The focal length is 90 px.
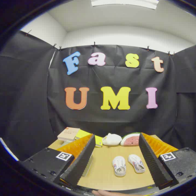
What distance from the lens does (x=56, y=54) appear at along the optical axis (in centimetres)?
108.8

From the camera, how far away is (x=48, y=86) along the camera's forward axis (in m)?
1.061

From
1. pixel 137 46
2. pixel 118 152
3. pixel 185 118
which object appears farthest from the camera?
pixel 137 46

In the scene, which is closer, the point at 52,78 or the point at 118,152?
the point at 118,152

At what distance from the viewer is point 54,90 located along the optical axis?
106.2 centimetres

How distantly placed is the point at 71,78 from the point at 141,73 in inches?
35.42

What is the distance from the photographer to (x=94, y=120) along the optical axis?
1.006 m

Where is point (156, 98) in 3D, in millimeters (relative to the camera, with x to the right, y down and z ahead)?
(743, -3, 945)

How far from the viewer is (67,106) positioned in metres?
1.058

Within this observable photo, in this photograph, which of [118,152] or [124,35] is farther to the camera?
[124,35]

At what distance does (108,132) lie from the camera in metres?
0.977

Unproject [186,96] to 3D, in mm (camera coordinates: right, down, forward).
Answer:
(1135, -36, 703)

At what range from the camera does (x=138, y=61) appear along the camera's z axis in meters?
0.995

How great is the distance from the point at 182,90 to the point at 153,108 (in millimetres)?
542

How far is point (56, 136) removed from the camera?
1.036m

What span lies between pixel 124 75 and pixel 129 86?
7.00 inches

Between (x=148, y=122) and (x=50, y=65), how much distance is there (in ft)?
5.295

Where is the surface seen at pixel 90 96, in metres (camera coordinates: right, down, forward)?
(-0.086, -0.020, 1.036)

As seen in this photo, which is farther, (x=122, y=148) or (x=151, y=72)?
(x=151, y=72)

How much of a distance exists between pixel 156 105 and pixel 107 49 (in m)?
1.098

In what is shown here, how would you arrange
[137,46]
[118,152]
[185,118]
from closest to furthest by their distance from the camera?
[118,152] → [185,118] → [137,46]

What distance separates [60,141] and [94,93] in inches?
29.64

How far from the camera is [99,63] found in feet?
3.416
